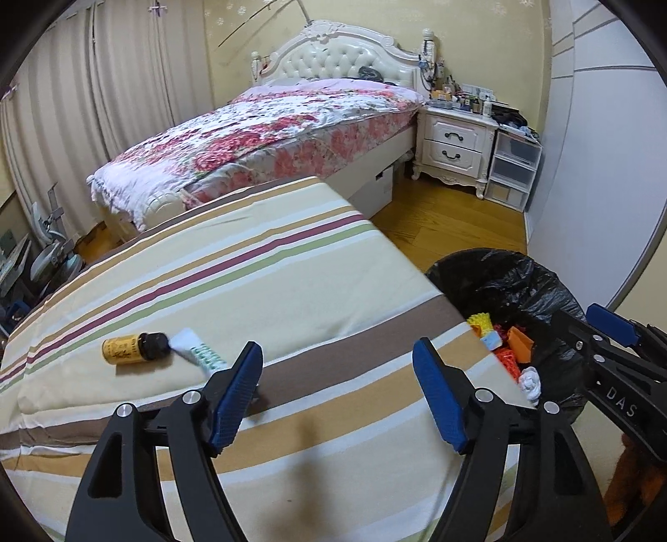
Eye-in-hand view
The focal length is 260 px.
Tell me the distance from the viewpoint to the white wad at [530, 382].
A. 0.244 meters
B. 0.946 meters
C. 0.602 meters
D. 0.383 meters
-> A.
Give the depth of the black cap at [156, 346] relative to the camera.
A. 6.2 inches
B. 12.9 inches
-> A.
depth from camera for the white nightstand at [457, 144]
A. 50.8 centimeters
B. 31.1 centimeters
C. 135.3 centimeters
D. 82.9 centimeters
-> C.
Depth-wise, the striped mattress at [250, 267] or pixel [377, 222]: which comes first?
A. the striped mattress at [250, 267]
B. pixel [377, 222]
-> A.
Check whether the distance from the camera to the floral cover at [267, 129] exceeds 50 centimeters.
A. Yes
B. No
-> A.
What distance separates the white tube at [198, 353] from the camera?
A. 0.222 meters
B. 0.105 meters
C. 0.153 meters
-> C.
